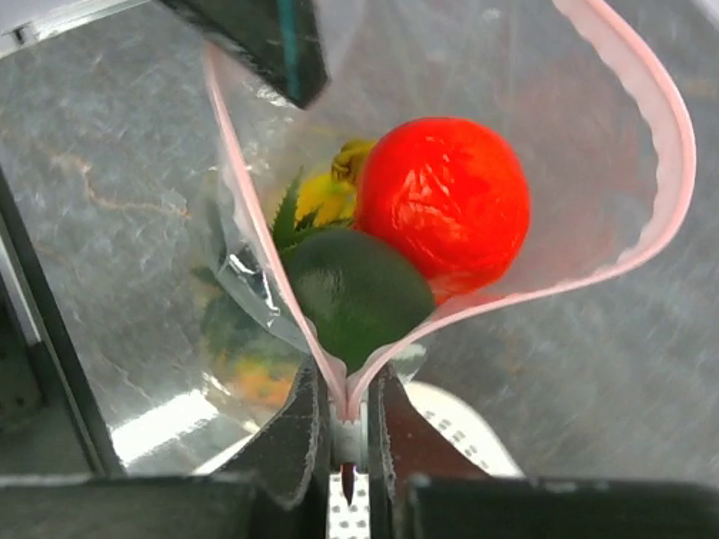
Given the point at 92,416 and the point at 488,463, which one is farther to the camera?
the point at 92,416

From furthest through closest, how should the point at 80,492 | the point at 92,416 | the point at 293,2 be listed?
the point at 92,416 > the point at 293,2 > the point at 80,492

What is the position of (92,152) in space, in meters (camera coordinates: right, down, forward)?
(-0.237, -0.104, 0.497)

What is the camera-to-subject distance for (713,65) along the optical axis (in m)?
0.58

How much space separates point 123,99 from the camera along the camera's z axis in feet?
1.70

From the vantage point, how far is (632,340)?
0.46 metres

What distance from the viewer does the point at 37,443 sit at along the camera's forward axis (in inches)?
15.90

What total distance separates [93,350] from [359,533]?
0.25m

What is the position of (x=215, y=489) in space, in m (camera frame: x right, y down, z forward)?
(-0.009, 0.014, 0.034)

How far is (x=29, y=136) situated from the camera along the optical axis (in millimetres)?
500

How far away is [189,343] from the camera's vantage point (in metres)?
0.44

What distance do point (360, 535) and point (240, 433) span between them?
0.379 ft

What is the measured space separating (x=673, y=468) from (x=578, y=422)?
82mm

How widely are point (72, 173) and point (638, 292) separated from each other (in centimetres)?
50.2

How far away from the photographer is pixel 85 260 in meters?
0.46

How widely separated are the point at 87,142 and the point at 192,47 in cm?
13.6

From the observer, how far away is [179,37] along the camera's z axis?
0.55 meters

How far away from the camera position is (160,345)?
0.44m

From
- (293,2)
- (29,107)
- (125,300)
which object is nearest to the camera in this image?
(293,2)

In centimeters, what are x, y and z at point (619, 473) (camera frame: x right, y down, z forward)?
(20.2, 15.8, 42.3)

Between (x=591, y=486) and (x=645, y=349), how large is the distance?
48.6cm

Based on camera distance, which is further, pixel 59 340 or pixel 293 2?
pixel 59 340

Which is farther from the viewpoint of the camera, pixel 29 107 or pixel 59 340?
pixel 29 107
